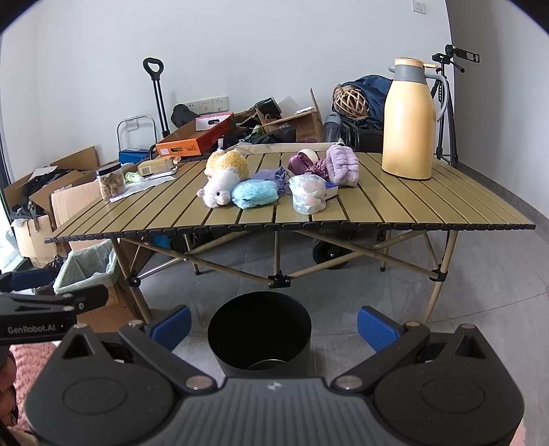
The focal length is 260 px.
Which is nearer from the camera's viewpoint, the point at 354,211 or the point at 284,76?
the point at 354,211

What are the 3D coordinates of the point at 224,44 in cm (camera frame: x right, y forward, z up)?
(-28.8, 107.1, 112.9)

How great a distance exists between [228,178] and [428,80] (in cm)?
144.0

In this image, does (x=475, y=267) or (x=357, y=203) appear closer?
(x=357, y=203)

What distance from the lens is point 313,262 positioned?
113.7cm

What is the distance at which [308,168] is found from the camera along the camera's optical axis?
1.753ft

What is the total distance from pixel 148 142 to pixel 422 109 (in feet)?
4.866

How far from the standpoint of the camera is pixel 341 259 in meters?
0.533

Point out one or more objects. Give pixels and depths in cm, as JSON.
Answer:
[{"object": "black bin", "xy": [260, 332], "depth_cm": 64.4}, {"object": "soft toys", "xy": [254, 193], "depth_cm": 44.1}, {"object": "table", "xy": [429, 206], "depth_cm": 43.2}, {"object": "crumpled plastic wrap", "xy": [307, 193], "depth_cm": 40.1}]

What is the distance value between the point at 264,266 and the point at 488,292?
1052 mm

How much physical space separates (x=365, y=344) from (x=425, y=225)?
1.666 ft

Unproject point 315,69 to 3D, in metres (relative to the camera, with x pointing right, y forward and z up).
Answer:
(0.210, 1.136, 0.966)

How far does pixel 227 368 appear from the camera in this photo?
1.442 feet

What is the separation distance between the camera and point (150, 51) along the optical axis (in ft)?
3.463

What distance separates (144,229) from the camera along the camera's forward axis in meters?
0.432

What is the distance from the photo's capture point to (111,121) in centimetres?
127.2

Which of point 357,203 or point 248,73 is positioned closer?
point 357,203

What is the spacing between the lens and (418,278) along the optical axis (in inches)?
38.63
